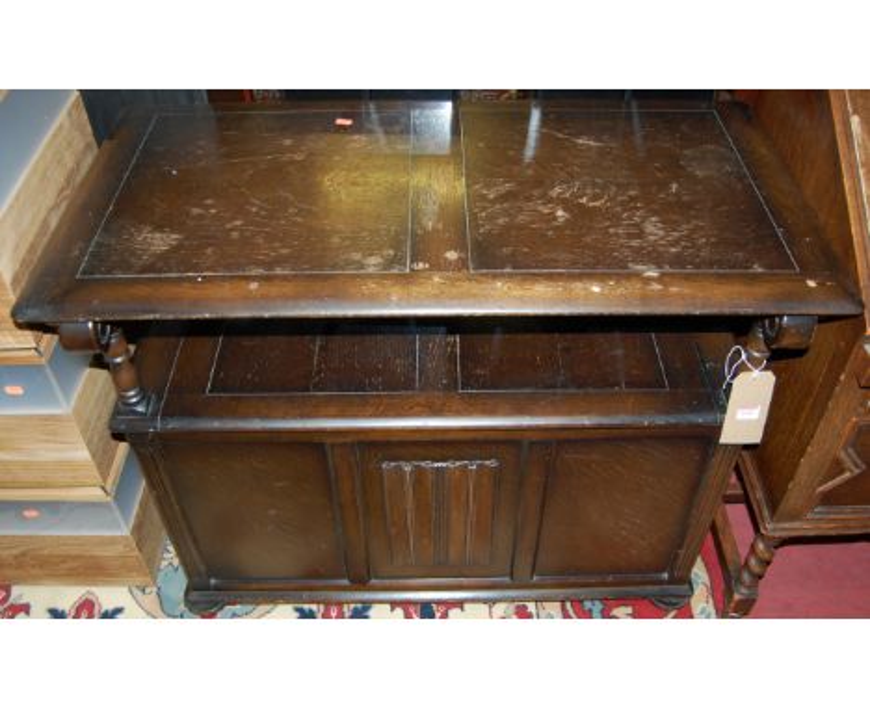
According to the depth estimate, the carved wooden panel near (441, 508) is 183 centimeters from the camera.
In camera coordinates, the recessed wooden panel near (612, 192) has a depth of 166 centimeters.
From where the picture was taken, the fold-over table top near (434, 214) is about 163 centimeters away.
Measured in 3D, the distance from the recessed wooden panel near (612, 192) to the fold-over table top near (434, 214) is 25 centimeters.
